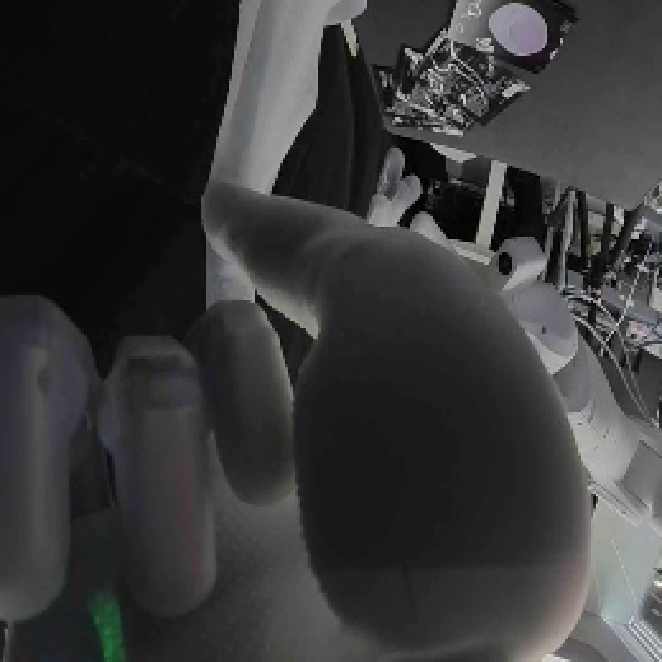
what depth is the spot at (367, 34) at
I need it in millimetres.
The depth is 490mm.
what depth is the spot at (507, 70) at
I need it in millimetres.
The depth is 437mm.
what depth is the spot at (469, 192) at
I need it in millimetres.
The depth is 2477mm.
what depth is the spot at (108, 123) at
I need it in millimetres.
The depth is 418mm.
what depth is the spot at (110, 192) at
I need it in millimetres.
The depth is 461mm.
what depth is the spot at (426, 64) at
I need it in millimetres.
The depth is 504mm.
